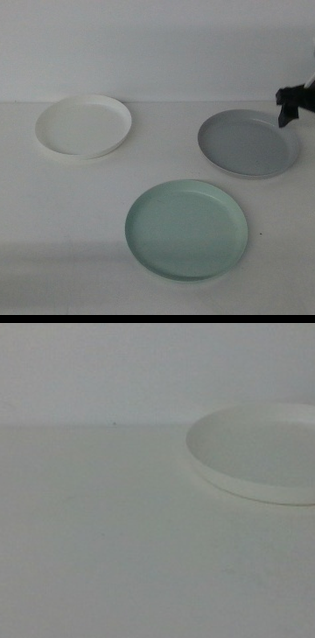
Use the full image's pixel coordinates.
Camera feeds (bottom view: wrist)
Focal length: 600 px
Which has more distance from the camera: the white bowl at pixel (290,452) or pixel (178,606)? Answer in a sentence. -> Between pixel (178,606) and the white bowl at pixel (290,452), the one lying at greater depth is the white bowl at pixel (290,452).
Work out how far pixel (178,569) is from the camera's viewpoint. I need it in millimetres. Roughly is fine. Tell me briefly. -> Pixel (178,569) is at a depth of 412 mm.
What's the camera's distance to pixel (267,601) in millimetres? Roughly is fine. Tell me briefly. -> Looking through the camera, pixel (267,601) is about 376 mm away.
